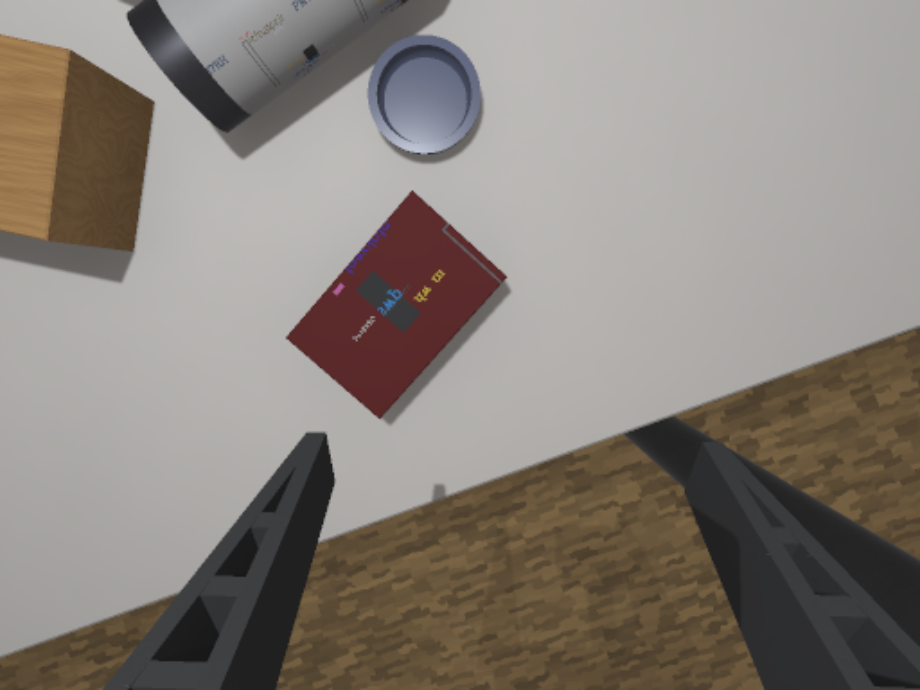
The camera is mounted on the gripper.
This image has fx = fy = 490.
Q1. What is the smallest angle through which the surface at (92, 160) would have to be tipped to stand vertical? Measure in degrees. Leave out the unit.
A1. 0

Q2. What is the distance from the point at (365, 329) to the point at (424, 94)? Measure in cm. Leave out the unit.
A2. 13

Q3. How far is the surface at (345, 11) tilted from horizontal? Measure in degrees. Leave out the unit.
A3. 68

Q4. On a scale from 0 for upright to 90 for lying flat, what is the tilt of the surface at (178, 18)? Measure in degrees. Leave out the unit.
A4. 90

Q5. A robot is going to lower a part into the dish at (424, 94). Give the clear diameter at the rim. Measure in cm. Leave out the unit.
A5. 5

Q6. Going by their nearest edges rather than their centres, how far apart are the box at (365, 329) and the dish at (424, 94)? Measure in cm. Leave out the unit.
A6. 2

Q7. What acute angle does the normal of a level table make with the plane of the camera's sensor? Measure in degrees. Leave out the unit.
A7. 84

